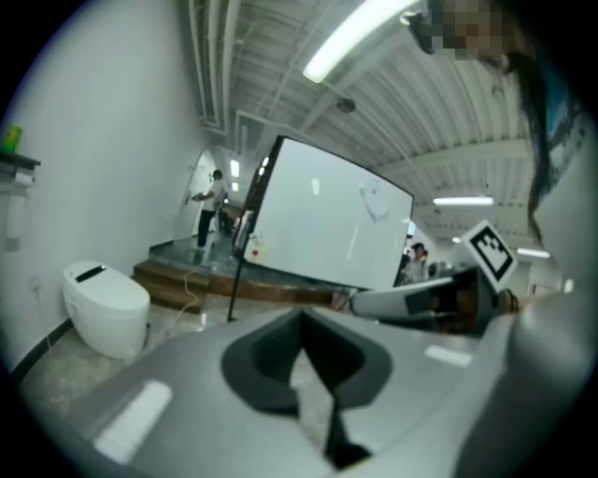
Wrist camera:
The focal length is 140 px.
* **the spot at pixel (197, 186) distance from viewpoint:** 276.6 cm
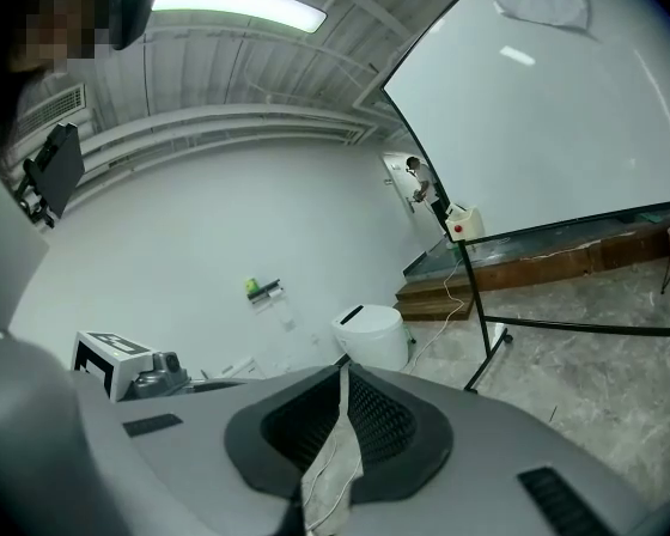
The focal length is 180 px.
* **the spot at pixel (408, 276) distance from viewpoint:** 254.0 cm
